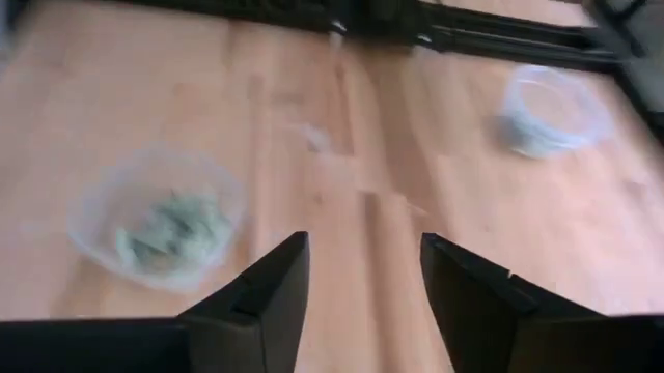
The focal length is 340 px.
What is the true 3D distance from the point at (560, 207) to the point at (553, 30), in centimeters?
They're about 32.8 centimeters apart.
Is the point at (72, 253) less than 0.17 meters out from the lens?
nope
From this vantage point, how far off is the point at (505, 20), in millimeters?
The camera is 500 millimeters from the point at (505, 20).
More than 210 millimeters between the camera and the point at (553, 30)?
yep
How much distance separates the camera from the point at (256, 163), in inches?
Maybe 11.9 inches.
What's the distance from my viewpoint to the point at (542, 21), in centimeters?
That's 53.6 centimeters.
